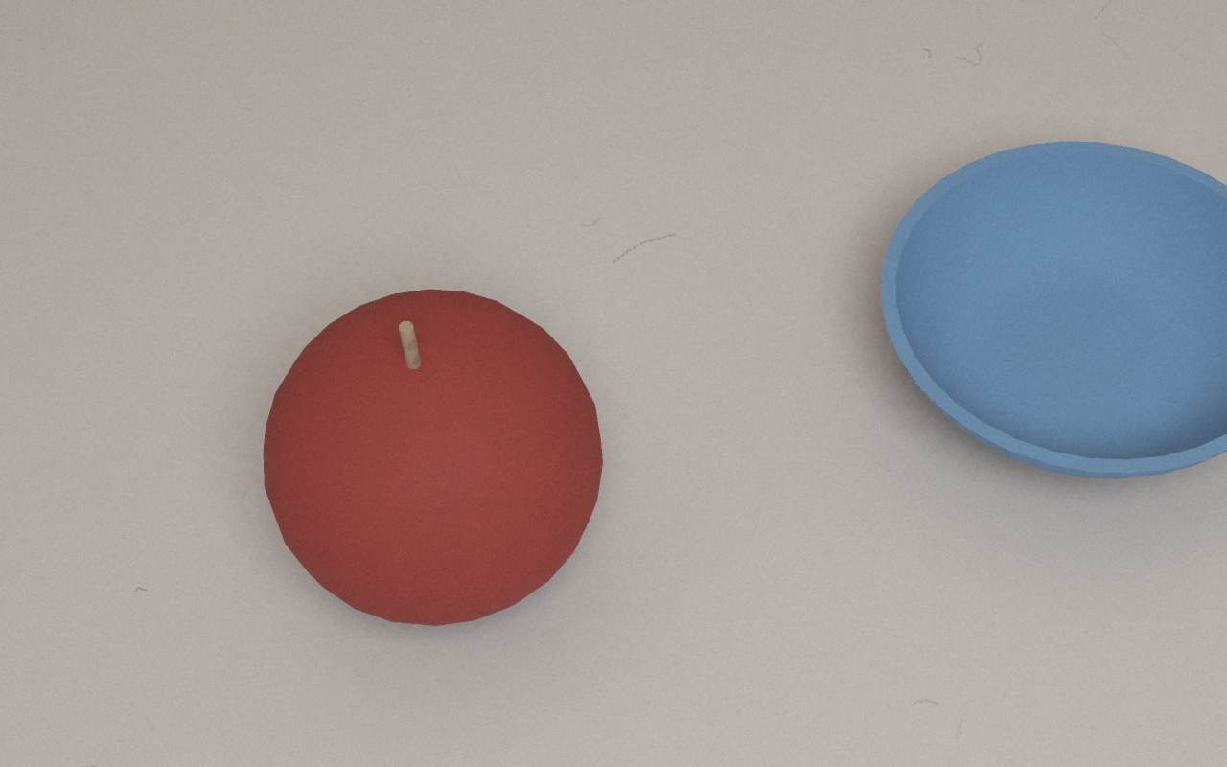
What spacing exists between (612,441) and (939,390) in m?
0.068

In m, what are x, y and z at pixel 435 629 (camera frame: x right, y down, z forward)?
(-0.034, 0.047, 0.360)

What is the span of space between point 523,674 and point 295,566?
0.169ft

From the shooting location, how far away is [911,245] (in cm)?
38.4

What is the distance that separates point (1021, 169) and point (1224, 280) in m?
0.047

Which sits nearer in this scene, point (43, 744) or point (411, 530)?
point (411, 530)

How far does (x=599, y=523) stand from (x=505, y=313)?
53 millimetres

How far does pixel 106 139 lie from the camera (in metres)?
0.442

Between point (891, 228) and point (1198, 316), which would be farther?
point (891, 228)

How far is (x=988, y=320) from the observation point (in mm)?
393

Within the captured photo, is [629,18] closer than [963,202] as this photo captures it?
No

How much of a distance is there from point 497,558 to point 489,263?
0.104 m

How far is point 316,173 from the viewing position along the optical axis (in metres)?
0.432

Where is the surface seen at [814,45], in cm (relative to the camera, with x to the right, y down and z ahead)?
(4.8, -8.0, 45.0)

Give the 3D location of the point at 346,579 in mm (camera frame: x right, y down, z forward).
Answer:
(-47, 34, 331)

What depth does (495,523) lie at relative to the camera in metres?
0.323

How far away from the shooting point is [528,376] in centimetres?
33.0

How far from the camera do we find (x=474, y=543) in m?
0.323

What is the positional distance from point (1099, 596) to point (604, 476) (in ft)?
0.322

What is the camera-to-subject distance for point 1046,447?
0.372 meters

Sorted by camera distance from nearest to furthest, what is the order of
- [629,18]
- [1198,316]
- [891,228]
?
[1198,316] → [891,228] → [629,18]

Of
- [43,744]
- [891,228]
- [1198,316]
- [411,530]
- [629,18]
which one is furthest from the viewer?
[629,18]

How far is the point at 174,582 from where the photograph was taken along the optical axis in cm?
36.9
